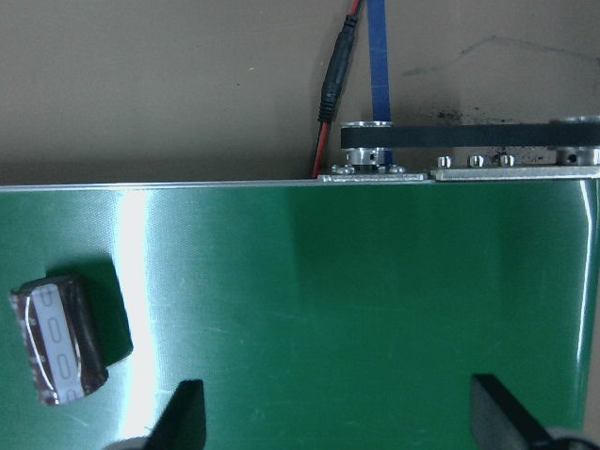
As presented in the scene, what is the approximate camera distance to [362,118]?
253mm

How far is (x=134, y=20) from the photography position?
0.814 feet

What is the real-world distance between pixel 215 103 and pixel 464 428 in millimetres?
218

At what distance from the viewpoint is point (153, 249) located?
0.20 metres

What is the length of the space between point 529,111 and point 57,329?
10.79 inches

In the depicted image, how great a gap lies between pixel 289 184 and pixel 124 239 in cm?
8.0

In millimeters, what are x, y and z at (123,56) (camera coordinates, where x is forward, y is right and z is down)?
(252, -102, -98)

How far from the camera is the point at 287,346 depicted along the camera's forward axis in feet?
0.68

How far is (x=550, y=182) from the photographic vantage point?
18.9cm

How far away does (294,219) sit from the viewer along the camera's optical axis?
0.20 m

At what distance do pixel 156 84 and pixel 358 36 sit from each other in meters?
0.12

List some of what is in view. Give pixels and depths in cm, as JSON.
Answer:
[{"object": "capacitor", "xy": [56, 343], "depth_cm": 20.2}]

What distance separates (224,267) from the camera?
0.20 metres

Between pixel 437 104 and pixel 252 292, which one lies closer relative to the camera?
pixel 252 292

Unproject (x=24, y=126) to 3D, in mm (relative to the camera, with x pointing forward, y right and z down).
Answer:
(260, -164, -59)

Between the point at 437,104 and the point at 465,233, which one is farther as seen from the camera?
the point at 437,104

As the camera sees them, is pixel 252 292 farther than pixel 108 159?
No

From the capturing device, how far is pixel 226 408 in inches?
8.36
